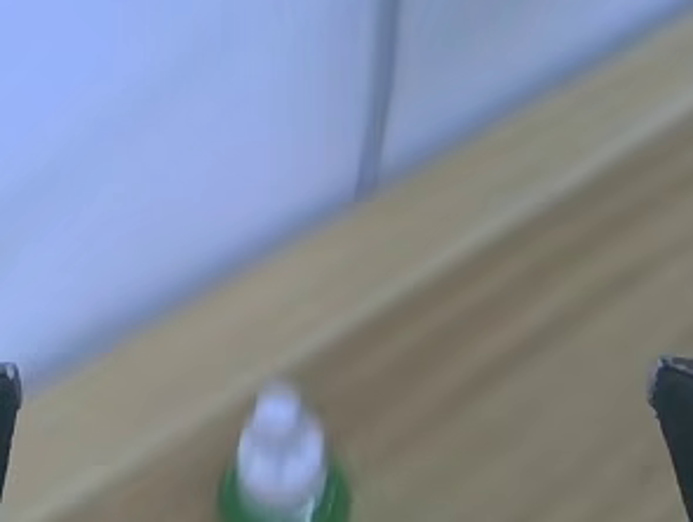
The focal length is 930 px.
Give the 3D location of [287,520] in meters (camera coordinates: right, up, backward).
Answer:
(-0.020, -0.088, -0.309)

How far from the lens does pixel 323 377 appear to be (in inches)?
14.19

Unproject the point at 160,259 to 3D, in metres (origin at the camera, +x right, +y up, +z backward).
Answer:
(-0.076, 0.000, -0.374)

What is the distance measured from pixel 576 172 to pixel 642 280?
2.61 inches

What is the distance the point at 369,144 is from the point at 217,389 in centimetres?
13.6

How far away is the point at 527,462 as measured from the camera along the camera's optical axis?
33.3 cm

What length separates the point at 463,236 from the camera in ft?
1.337

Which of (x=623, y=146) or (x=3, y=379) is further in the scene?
(x=623, y=146)

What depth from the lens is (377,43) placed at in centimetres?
38.7

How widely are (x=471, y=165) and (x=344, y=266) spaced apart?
0.083 metres

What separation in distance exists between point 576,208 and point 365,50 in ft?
0.384

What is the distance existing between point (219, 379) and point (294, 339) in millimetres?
35

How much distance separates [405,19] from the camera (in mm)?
389

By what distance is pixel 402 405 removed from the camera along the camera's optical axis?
1.149ft

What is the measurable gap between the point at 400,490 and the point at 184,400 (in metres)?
0.091

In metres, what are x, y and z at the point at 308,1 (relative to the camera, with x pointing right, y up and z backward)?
(-0.015, 0.095, -0.345)

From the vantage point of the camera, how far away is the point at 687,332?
37.2 cm

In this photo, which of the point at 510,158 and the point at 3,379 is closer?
the point at 3,379

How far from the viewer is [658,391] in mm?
106

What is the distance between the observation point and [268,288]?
1.289 feet
